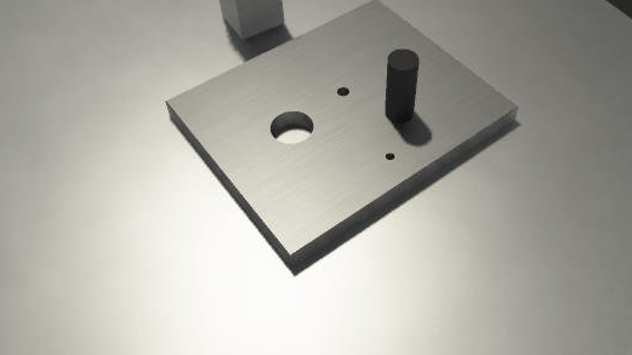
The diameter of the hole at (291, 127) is 0.9 in.
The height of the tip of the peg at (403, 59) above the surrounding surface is 1.5 in.
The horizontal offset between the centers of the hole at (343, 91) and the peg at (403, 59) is 1.3 in.
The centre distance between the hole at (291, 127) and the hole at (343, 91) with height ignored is 1.5 in.
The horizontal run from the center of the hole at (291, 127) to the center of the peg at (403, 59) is 2.3 in.
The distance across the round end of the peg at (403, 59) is 0.6 in.
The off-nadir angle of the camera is 37 deg.
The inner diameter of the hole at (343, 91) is 0.3 in.
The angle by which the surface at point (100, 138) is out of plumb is 90 deg.
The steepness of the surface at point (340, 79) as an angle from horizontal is 0 deg.
